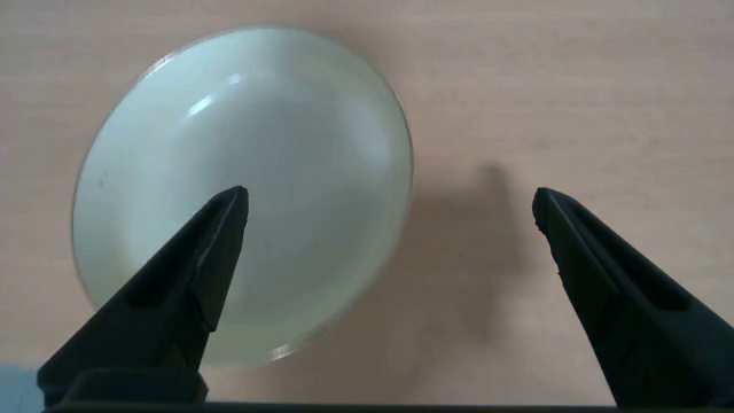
1. Of point (406,387) and point (477,124), is the latter farther from the camera? (Y/N)
Y.
2. What distance is point (186,72) from the camera at?
0.155 m.
3. Need to know the nearer one: point (445,366) or point (345,193).
Point (445,366).
4. Point (142,116) is how far from the camera?
0.155 m.
5. Can you tell how far point (22,184) is from the camera?
0.170 m.
6. Estimate the real-world distance between point (22,184) and point (445,366).
0.198 m.
7. How far off is point (477,124) from point (186,72)?
0.121 m.
